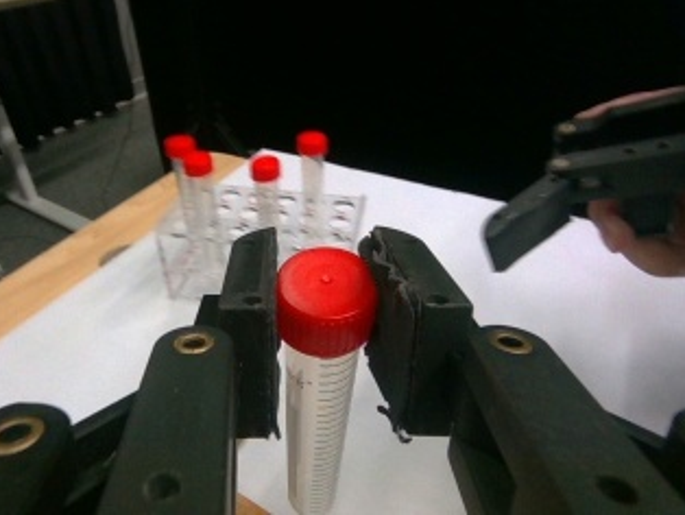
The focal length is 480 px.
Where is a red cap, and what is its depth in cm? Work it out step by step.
Pixel: (326, 286)
Edges: (327, 247), (327, 356)
Size in pixels = 356 - 247 = 109 px
True size ~ 2.1 cm
Depth = focal length * true size / size in pixels = 480 * 2.1 / 109 = 9.2 cm
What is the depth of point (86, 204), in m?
1.765
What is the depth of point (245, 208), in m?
0.387
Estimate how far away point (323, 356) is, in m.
0.085
